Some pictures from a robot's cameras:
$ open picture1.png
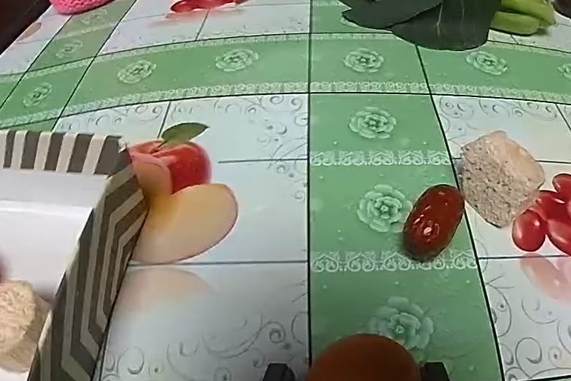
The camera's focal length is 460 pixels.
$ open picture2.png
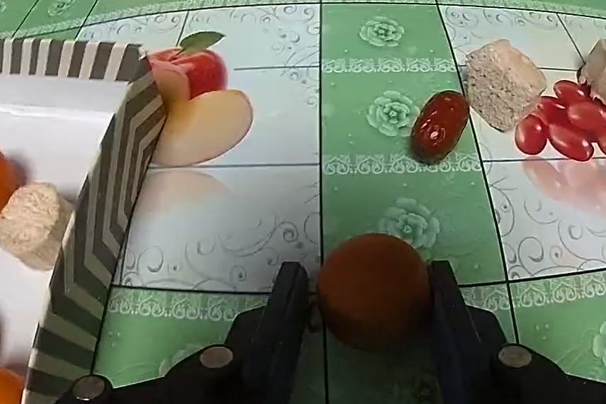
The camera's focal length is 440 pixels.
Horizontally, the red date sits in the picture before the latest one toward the right.
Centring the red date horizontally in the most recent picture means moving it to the left.
